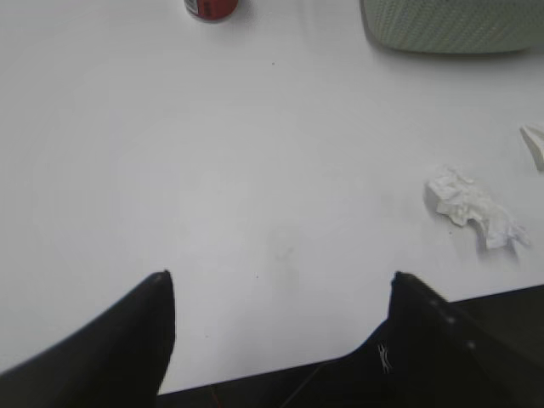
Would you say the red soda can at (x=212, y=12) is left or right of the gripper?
left
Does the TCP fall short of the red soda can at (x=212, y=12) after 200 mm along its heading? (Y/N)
Y
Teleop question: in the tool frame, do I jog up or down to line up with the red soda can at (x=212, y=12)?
up
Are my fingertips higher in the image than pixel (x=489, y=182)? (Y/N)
N
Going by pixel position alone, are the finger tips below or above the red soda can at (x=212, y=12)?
below
